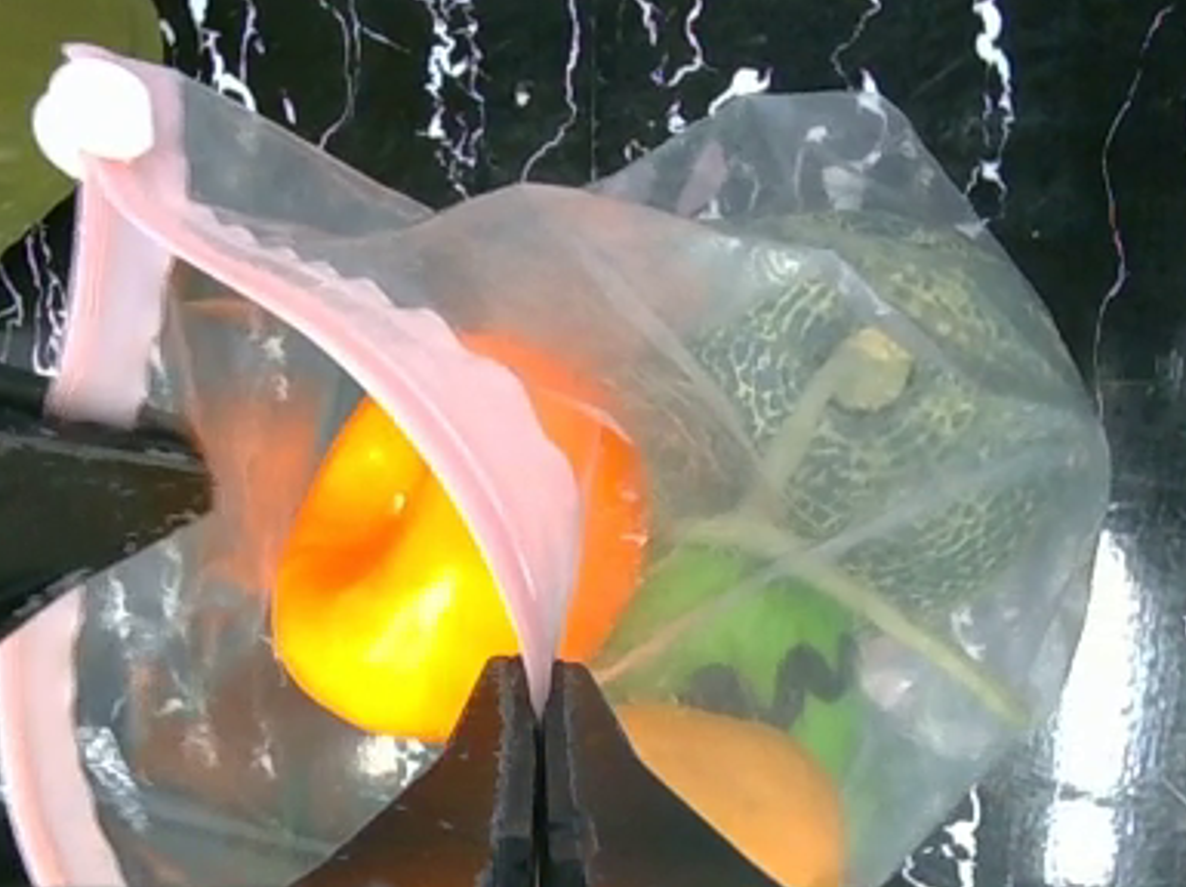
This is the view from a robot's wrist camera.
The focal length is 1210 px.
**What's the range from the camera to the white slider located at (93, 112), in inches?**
The camera is separated from the white slider located at (93, 112) by 6.8 inches.

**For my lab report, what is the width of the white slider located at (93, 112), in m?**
Measured across, the white slider located at (93, 112) comes to 0.016 meters.

